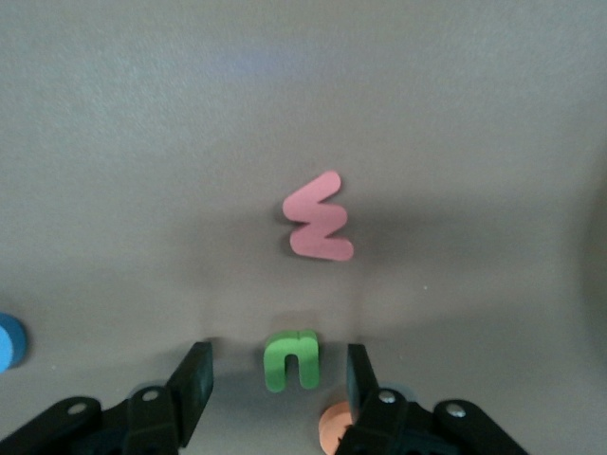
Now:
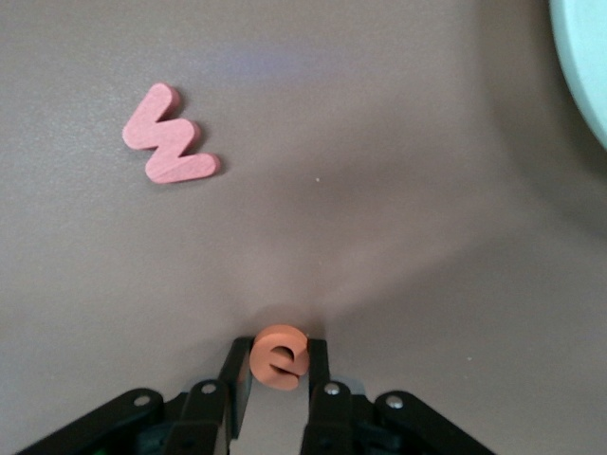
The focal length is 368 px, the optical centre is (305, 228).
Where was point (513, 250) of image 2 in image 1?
[566, 392]
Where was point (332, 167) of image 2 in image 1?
[444, 281]
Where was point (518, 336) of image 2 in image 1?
out of view
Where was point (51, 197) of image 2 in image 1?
[190, 233]
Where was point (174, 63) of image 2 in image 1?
[345, 156]
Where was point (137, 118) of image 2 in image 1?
[302, 194]
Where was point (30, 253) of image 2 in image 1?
[149, 276]
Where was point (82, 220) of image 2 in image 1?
[210, 261]
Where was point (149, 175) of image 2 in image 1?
[292, 245]
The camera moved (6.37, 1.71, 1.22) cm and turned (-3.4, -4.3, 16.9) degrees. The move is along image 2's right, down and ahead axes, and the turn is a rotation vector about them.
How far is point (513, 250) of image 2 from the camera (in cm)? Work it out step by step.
Match in image 1: (566, 392)
Lens distortion: small
Without the rotation = (566, 392) rotated by (3.4, 4.3, -16.9) degrees = (640, 286)
Parallax in x = 640 - 513 = 127 px
Pixels from centre = 640 - 305 = 335 px
Depth = (focal length * move right - pixels from centre * move ahead) / parallax = (368 * 6.37 - 335 * 1.22) / 127 = (2344.16 - 408.7) / 127 = 1935.46 / 127 = 15.2 cm
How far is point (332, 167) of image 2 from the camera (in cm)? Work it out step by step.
Match in image 1: (444, 281)
Lens distortion: small
Without the rotation = (444, 281) rotated by (3.4, 4.3, -16.9) degrees = (482, 213)
Parallax in x = 482 - 332 = 150 px
Pixels from centre = 482 - 305 = 177 px
Depth = (focal length * move right - pixels from centre * move ahead) / parallax = (368 * 6.37 - 177 * 1.22) / 150 = (2344.16 - 215.94) / 150 = 2128.22 / 150 = 14.2 cm
